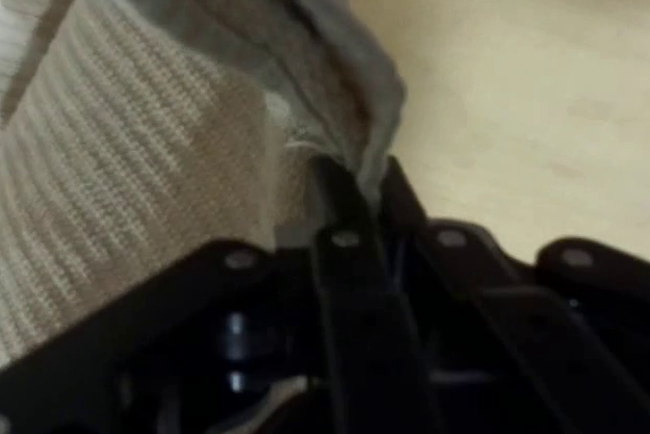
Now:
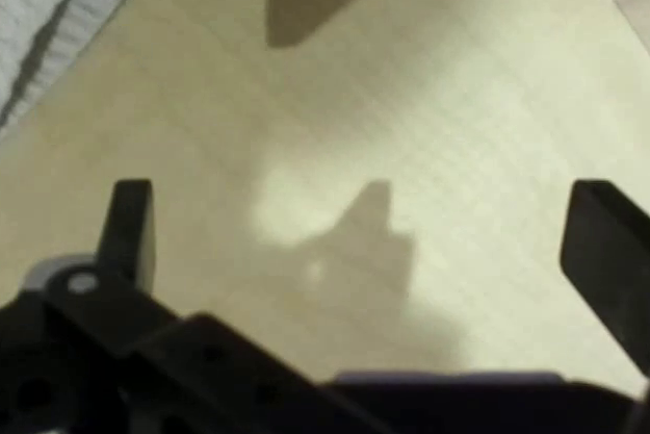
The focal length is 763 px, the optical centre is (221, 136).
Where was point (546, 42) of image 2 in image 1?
out of view
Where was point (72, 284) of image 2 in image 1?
on the gripper
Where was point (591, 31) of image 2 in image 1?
out of view
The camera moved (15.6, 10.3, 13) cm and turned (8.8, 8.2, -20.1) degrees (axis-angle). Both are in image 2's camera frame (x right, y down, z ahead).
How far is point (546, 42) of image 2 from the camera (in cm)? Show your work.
Same point in image 1: out of view, so can't triangulate
Estimated depth ≈ 23.8 cm
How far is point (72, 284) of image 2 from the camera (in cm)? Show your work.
Same point in image 1: it moves with the camera, so can't triangulate
Estimated depth ≈ 11.4 cm
